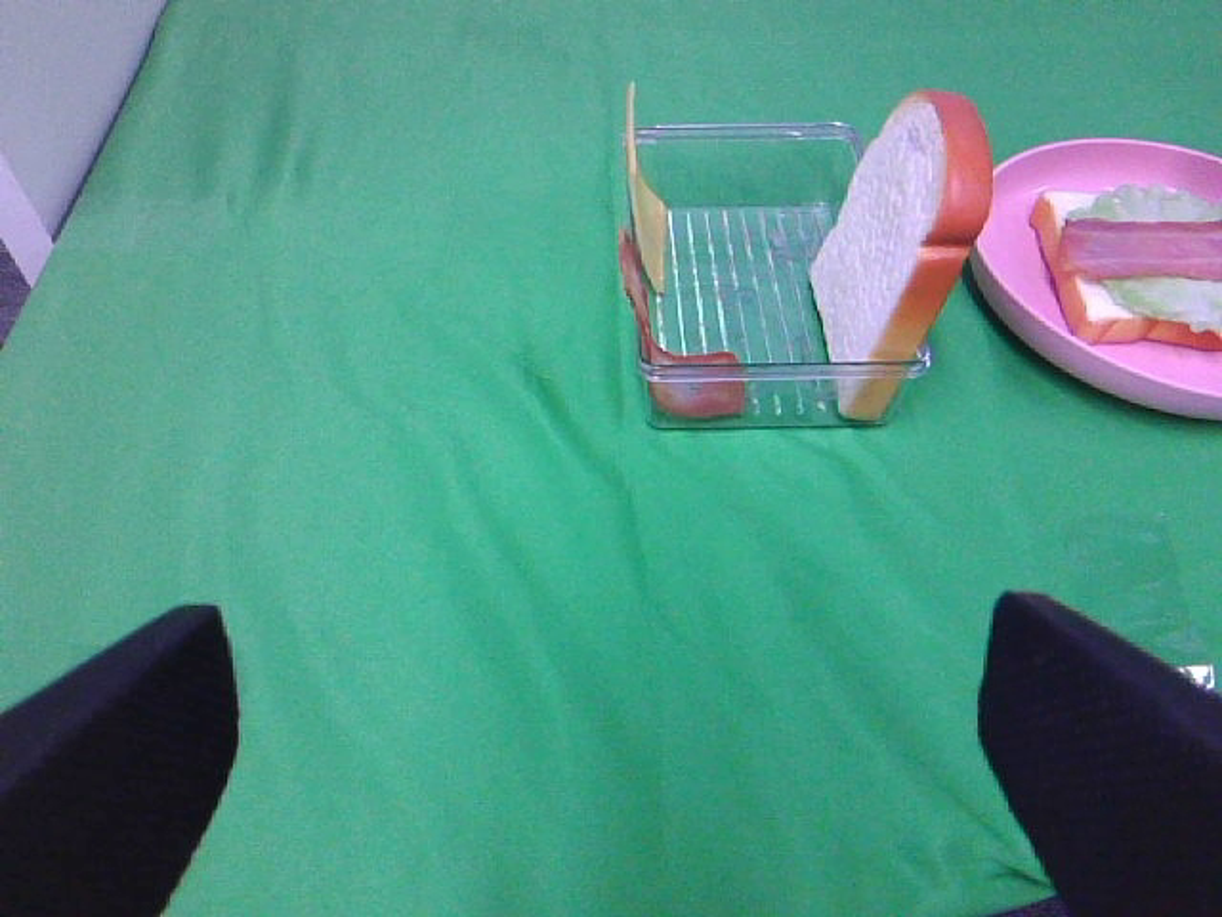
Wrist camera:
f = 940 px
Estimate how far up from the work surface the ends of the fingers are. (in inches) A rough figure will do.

Approximately 10 inches.

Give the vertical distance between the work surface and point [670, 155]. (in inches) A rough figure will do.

Approximately 1 inch.

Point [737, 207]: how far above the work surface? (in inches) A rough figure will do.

Approximately 0 inches.

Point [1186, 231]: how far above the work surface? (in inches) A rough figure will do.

Approximately 1 inch.

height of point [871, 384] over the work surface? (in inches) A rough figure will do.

Approximately 1 inch.

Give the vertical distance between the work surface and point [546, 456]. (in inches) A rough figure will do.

Approximately 0 inches.

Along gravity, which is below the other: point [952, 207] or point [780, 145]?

Point [780, 145].

